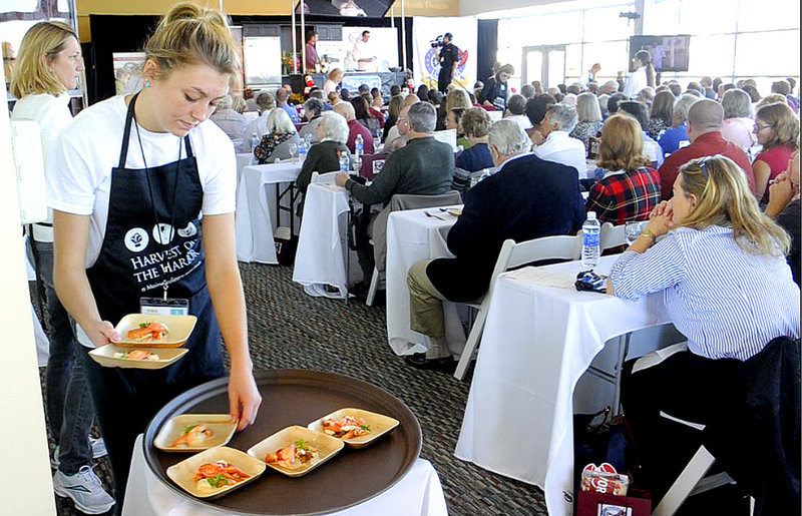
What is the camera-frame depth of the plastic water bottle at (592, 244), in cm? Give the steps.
Opposite edges: (591, 211), (590, 270)
Actual size parallel to the image plane: about 20.5 cm
Size in pixels = sqrt((591 - 590)^2 + (270 - 211)^2) = 59 px
Focal length: about 810 px
Distance from the camera = focal length * actual size / size in pixels = 810 * 20.5 / 59 = 281.4 cm
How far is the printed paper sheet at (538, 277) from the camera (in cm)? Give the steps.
Opposite edges: (501, 275), (574, 286)
Actual size parallel to the image plane: about 24.6 cm
Size in pixels = sqrt((574 - 501)^2 + (286 - 275)^2) = 74 px
Distance from the camera = focal length * actual size / size in pixels = 810 * 24.6 / 74 = 269.3 cm
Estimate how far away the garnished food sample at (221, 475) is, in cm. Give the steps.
Opposite edges: (194, 482), (249, 476)
Actual size parallel to the image plane: about 8.0 cm
Size in pixels = sqrt((249 - 194)^2 + (482 - 476)^2) = 55 px
Distance from the camera = focal length * actual size / size in pixels = 810 * 8.0 / 55 = 117.8 cm
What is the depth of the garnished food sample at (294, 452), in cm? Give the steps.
Opposite edges: (271, 466), (313, 447)
Actual size parallel to the image plane: about 7.0 cm
Size in pixels = sqrt((313 - 271)^2 + (466 - 447)^2) = 46 px
Distance from the camera = focal length * actual size / size in pixels = 810 * 7.0 / 46 = 123.3 cm
